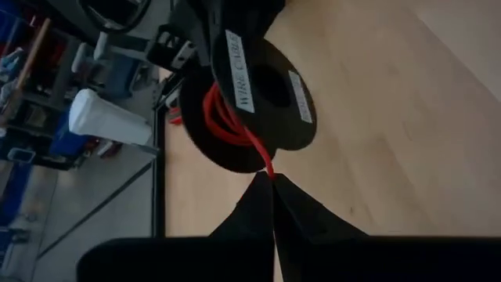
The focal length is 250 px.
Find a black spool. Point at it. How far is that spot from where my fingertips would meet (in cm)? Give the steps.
Where the fingertips would meet: pixel (275, 187), depth ≈ 11.0 cm
Black spool: pixel (284, 128), depth ≈ 11.8 cm
Forward = object depth − fingertip depth = 11.8 − 11.0 = 0.8 cm
Right of the fingertips ≈ 0.5 cm
Down from the fingertips ≈ -2.6 cm
Straight-line distance = √(forward² + right² + down²) = √(0.8² + 0.5² + (-2.6)²) = 2.8 cm
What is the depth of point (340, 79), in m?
0.299
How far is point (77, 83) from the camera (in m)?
3.146
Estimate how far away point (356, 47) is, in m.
0.298
